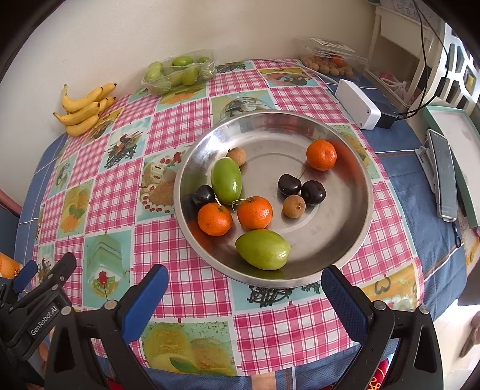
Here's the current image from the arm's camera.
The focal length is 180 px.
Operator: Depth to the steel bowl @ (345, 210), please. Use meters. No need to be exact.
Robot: 0.20
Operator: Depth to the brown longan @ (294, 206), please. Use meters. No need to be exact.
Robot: 0.19
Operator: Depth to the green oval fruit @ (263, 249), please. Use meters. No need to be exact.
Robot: 0.17
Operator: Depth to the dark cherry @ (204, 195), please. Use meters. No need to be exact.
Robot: 0.21
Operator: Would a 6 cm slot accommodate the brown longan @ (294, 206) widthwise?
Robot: Yes.
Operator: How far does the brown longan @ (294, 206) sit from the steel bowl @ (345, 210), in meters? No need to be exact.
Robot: 0.07
